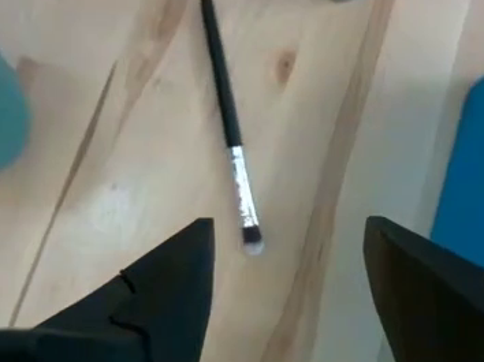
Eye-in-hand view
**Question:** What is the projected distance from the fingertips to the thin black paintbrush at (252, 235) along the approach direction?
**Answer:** 99 millimetres

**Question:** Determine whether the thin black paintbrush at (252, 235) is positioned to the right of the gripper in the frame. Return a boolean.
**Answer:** false

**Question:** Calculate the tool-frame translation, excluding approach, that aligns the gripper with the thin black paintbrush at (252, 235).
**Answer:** 13 millimetres left / 54 millimetres down

